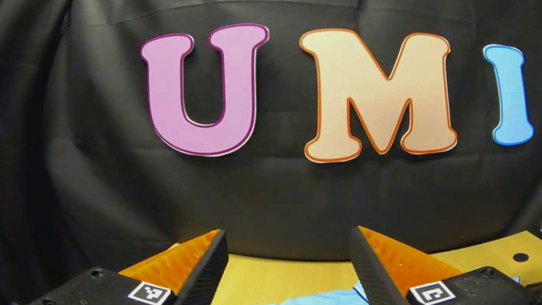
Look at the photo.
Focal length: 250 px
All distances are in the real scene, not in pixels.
Measure the straight-line distance from point <358, 10> to point <103, 44>. Answer: 65.4 centimetres
Measure the straight-line distance from point <225, 67> to point <239, 292>. Answer: 53.8 centimetres
Measure the straight-line distance from point <181, 206> to point <441, 47>. Answer: 73.4 centimetres
depth from camera for point <225, 67> Answer: 46.5 centimetres
i need the depth for point <181, 206> Answer: 58.0 centimetres
camera to point <358, 10> distance pls Answer: 42.6 centimetres
Range to point <239, 292>? Answer: 46.0 centimetres
Range to point <441, 47>? Answer: 39.4 centimetres
